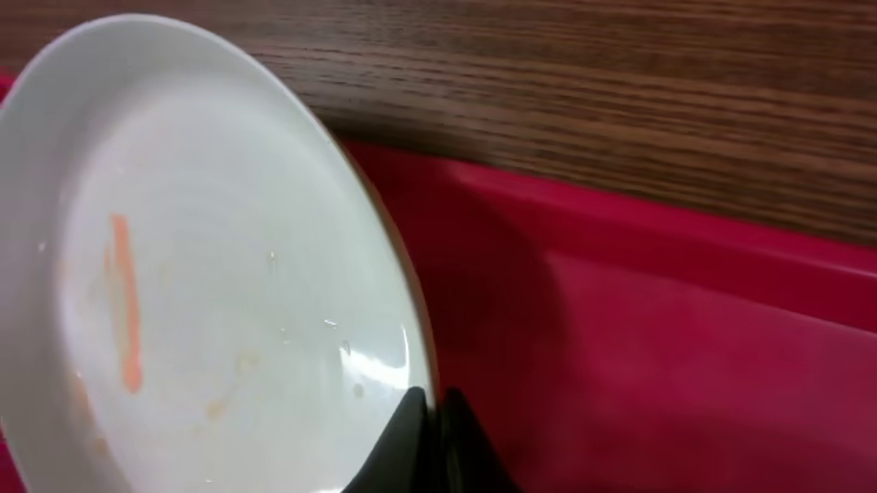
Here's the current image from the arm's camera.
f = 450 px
Increasing the gripper's distance from the plate seen at (192, 274) requires a lateral move to the right.
If the robot picked up the tray seen at (658, 341), it would carry it to the plate seen at (192, 274) by moving it to the left in the frame.
